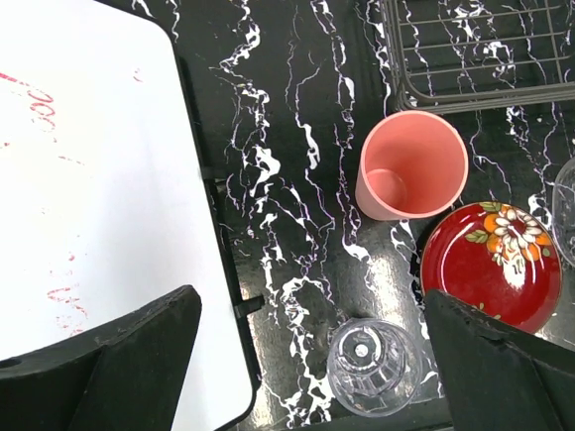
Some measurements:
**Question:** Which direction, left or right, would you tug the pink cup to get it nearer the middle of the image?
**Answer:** Left

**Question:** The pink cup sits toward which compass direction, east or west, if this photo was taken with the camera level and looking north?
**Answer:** East

